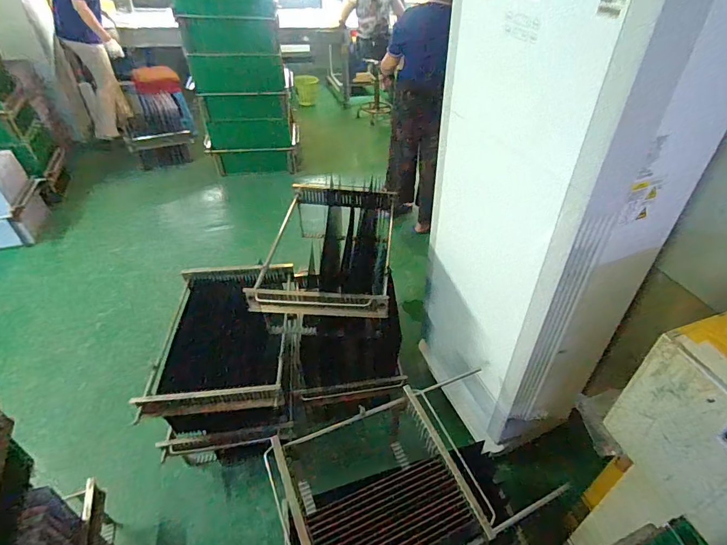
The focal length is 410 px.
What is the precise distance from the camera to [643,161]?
788mm

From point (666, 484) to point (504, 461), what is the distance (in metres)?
0.738

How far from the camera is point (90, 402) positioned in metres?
1.810

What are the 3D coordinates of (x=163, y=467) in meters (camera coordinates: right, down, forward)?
(-0.723, 0.714, 1.607)

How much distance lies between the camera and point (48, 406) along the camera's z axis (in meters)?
1.779

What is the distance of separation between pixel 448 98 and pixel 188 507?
1.605 metres

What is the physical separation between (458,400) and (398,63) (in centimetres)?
201.6

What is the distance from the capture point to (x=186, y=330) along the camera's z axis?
1.476 metres

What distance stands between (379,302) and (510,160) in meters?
0.582

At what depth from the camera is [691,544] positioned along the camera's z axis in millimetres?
511

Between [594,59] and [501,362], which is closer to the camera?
[594,59]

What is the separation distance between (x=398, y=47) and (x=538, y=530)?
2.514m

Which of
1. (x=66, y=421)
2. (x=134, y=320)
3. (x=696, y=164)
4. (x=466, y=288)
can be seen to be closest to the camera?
(x=696, y=164)

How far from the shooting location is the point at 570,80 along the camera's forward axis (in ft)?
2.461

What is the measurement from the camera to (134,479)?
156.9 cm

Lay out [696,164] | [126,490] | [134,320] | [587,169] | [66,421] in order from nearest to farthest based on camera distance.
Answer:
[587,169]
[696,164]
[126,490]
[66,421]
[134,320]

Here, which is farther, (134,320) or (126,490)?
(134,320)

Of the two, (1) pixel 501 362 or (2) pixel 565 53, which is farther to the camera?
(1) pixel 501 362

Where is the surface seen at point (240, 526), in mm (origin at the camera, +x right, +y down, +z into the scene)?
(-408, 862, 1452)

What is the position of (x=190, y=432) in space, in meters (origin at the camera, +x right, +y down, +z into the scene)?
(-0.594, 0.561, 1.522)

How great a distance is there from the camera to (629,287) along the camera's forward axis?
1294 millimetres

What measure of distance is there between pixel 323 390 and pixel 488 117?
3.647 ft

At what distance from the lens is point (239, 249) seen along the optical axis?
2.811 meters
